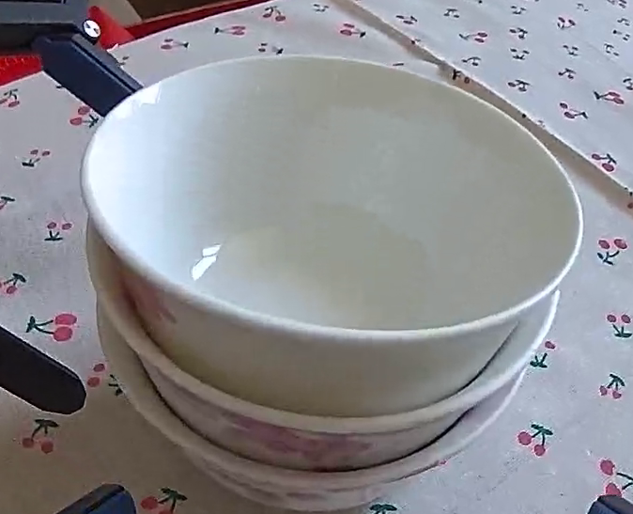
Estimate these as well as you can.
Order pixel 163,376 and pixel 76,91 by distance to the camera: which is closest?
Pixel 163,376 is nearer.
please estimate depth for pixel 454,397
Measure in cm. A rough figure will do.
13 cm, roughly.
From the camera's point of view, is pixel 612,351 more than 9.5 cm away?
Yes
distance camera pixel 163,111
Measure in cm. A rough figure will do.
17 cm from the camera.
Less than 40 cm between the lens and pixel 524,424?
Yes
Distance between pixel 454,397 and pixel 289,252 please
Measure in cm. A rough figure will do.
It's about 7 cm.
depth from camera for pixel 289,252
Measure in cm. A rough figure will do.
Close to 19 cm.
